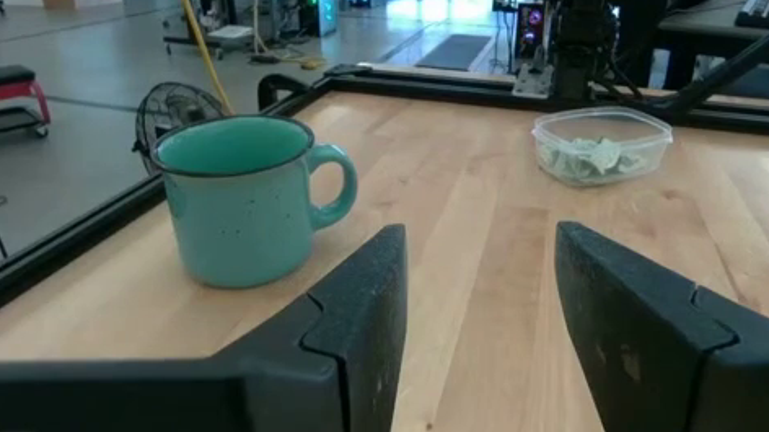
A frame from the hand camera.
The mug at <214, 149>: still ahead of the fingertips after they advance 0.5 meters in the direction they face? no
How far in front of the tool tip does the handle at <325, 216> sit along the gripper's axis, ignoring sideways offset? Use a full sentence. Along where the gripper points, the separation between its tips and the handle at <325, 216> is 0.283 meters.
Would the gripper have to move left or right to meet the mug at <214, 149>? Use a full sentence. From the hand's current position, the mug at <214, 149> is to the left.
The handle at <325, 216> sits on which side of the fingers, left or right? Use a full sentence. In this image, the handle at <325, 216> sits on the gripper's left.
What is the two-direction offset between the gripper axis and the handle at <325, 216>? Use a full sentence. In the gripper's own frame, pointing the fingers straight at the handle at <325, 216> calls for a shift of 0.095 meters to the left and 0.142 meters down.
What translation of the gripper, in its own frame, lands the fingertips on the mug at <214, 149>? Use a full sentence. The hand-frame displacement from the fingertips to the mug at <214, 149> is 0.180 meters to the left, 0.087 meters down and 0.290 meters forward.
